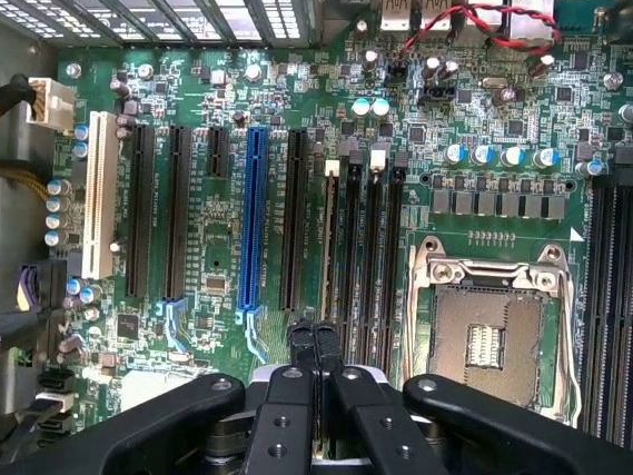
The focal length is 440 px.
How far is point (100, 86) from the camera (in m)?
0.236
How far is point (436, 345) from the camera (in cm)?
21.2
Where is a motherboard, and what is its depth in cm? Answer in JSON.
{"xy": [244, 191], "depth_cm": 21.8}
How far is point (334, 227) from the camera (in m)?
0.217
